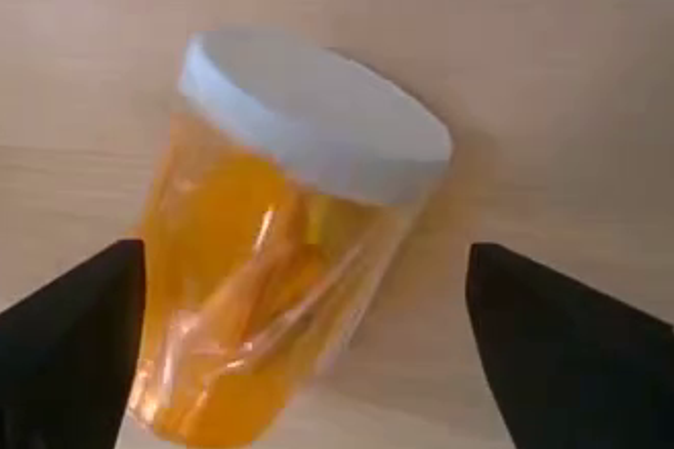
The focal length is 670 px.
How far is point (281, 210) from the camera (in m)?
0.110
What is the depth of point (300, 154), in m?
0.107
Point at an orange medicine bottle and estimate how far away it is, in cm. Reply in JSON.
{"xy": [283, 267], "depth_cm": 11.1}
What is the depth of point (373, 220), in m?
0.114
